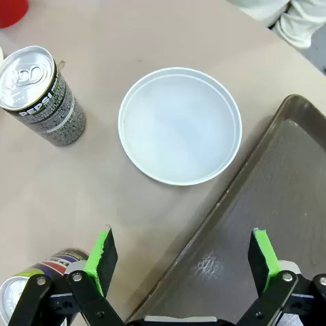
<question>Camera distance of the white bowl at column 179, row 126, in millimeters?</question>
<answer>263</answer>
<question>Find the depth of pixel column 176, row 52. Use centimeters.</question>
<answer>28.3</answer>
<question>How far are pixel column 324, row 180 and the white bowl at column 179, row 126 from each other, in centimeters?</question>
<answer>19.4</answer>
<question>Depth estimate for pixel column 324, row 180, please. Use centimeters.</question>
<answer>26.3</answer>
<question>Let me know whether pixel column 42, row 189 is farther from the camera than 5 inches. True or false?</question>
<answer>true</answer>
